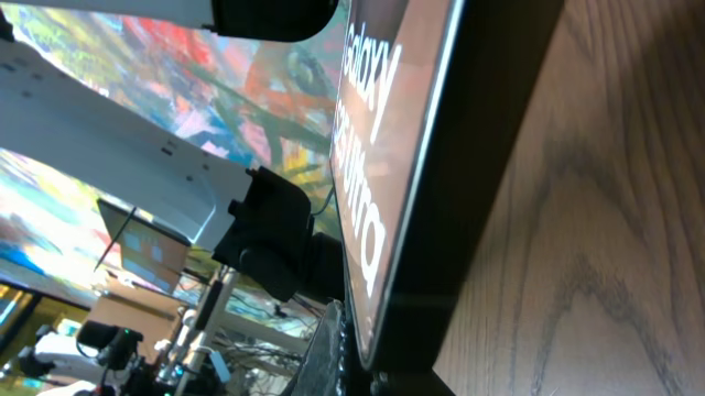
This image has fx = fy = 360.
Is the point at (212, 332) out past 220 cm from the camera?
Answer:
No
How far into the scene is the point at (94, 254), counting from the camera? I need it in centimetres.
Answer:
277.5 cm
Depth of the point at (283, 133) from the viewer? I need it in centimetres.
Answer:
110.1 cm
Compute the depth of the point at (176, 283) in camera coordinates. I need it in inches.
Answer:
82.1 in
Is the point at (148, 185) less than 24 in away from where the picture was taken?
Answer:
Yes
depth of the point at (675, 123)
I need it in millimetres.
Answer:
184 mm
